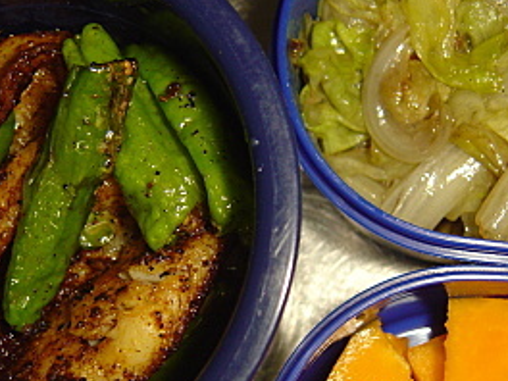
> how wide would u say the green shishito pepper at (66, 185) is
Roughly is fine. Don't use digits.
fifteen millimetres
